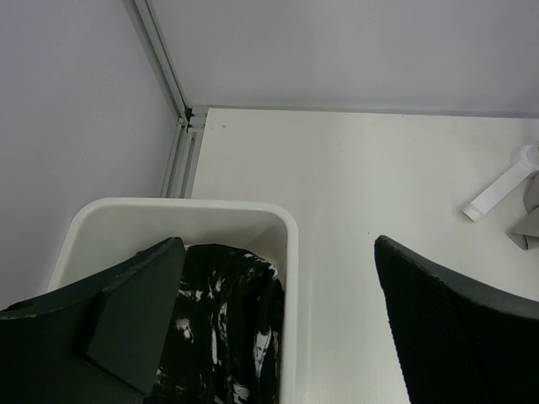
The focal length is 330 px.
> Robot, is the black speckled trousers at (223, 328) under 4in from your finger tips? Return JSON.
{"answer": false}
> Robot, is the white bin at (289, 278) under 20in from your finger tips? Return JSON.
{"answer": true}
